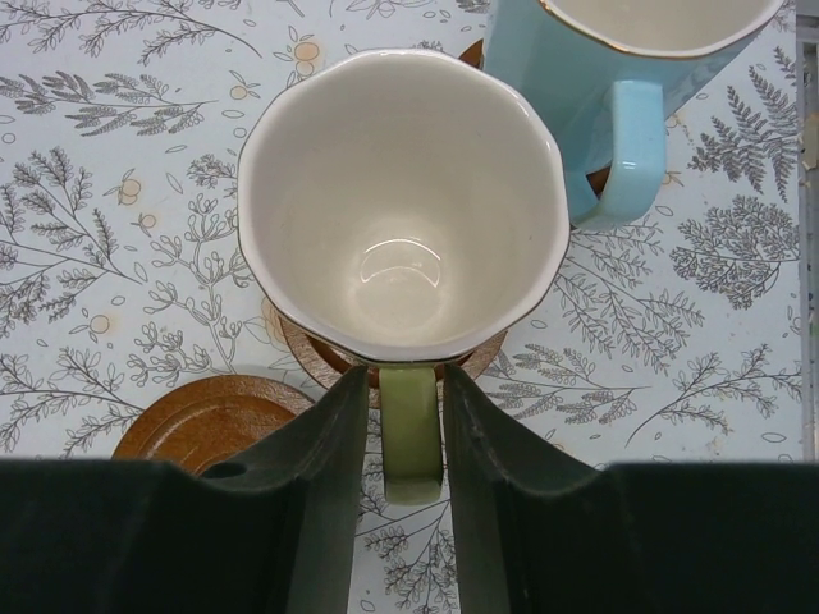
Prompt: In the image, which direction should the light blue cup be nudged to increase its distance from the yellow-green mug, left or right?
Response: right

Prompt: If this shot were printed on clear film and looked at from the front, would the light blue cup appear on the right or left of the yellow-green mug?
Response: right

